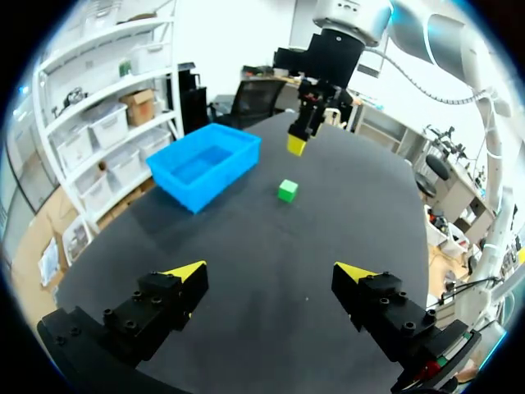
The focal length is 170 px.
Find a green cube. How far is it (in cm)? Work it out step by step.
Location: (287, 191)
Opposite edges: (283, 200), (291, 181)
Size in pixels = √((291 − 283)² + (200 − 181)²) = 21 px
Physical size ≈ 4.4 cm
Depth = focal length × physical size ÷ size in pixels = 170 × 4.4 ÷ 21 = 35.6 cm
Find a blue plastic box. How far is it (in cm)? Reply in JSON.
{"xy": [206, 164], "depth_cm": 41.5}
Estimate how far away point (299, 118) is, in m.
0.199
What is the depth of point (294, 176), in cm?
42.7
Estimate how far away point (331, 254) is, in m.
0.283
